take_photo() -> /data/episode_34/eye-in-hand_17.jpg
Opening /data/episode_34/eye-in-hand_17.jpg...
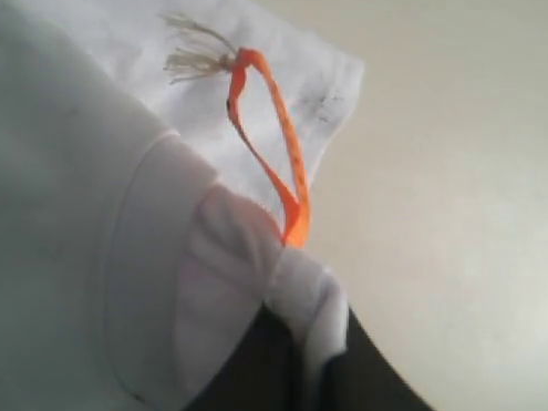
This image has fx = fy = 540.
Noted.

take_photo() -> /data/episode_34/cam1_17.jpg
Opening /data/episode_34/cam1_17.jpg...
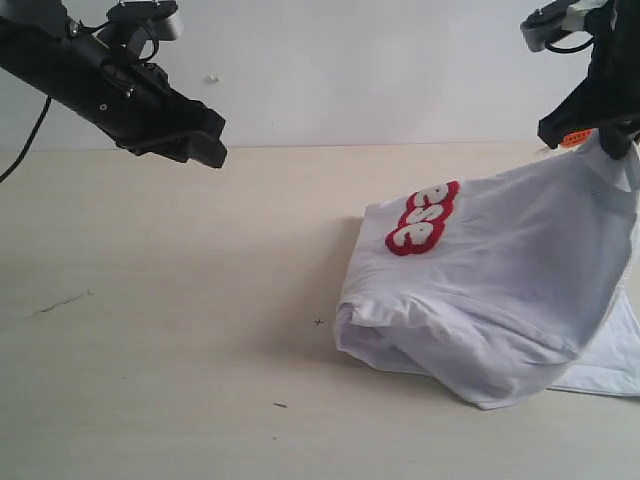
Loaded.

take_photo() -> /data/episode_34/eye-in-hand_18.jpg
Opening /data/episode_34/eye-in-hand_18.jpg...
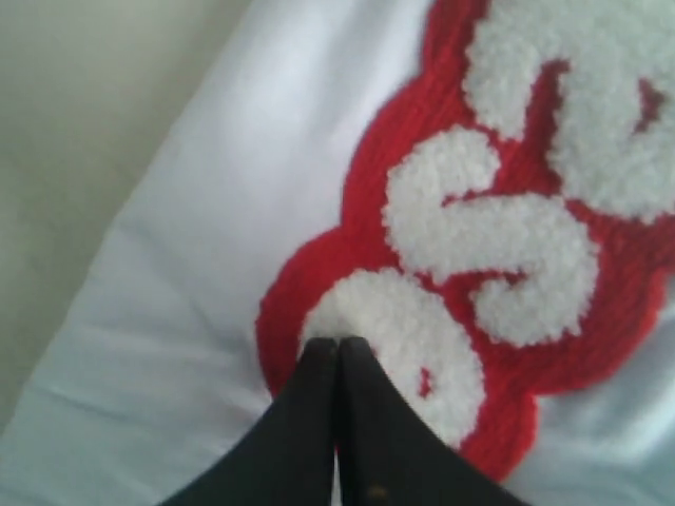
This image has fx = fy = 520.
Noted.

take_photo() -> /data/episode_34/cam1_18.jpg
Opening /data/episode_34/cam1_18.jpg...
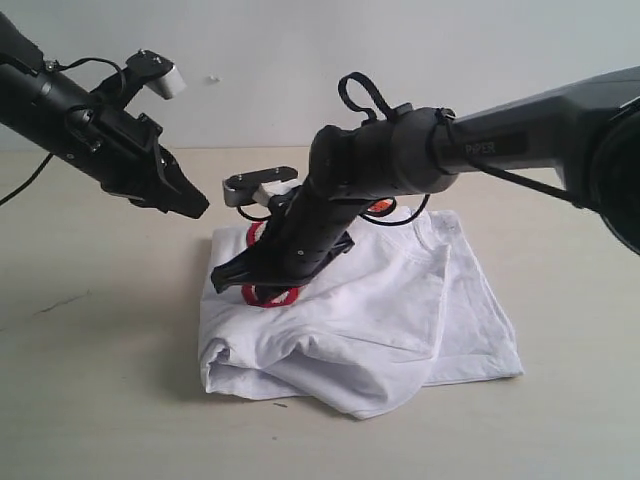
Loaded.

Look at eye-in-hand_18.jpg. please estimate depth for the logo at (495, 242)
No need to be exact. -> It's 5 in away.
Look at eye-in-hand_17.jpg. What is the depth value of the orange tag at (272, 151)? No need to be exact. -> I'd say 12 in.
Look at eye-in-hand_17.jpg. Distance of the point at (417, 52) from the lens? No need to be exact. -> 13 in.
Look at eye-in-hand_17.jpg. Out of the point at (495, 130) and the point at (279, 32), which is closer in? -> Pretty sure it's the point at (279, 32).
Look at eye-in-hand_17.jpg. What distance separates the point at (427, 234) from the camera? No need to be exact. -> The point at (427, 234) sits about 14 in away.
